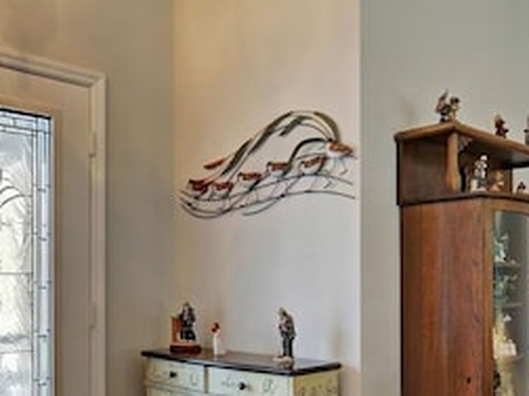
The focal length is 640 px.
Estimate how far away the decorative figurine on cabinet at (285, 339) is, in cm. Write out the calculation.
Opposite edges: (284, 308), (288, 365)
Real size ~ 23.6 cm
Apparent size = sqrt((288 - 284)**2 + (365 - 308)**2) = 57 px
Depth = focal length * real size / apparent size = 640 * 23.6 / 57 = 265.0 cm
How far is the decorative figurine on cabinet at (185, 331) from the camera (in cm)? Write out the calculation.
Opposite edges: (186, 302), (186, 354)
Real size ~ 25.0 cm
Apparent size = 354 - 302 = 52 px
Depth = focal length * real size / apparent size = 640 * 25.0 / 52 = 307.7 cm
